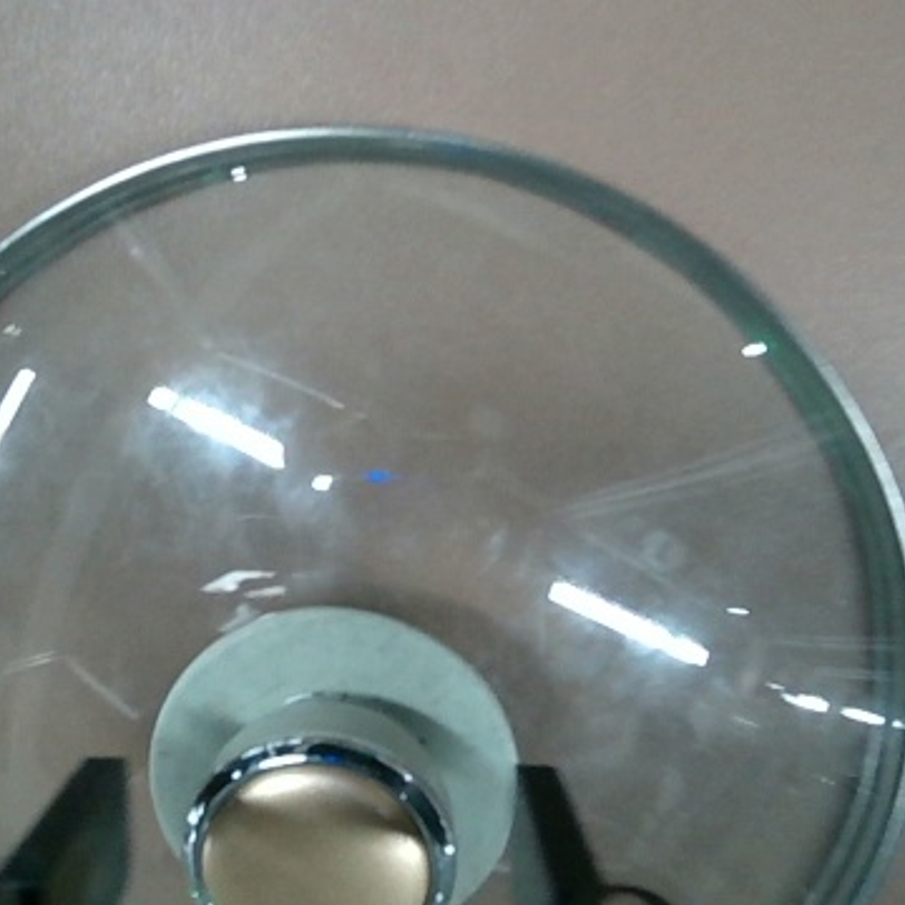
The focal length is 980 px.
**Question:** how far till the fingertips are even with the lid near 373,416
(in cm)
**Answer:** About 4.7 cm

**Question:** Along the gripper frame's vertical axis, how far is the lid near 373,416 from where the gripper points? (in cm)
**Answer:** 7.0 cm up

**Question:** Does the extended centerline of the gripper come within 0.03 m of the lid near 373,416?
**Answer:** No

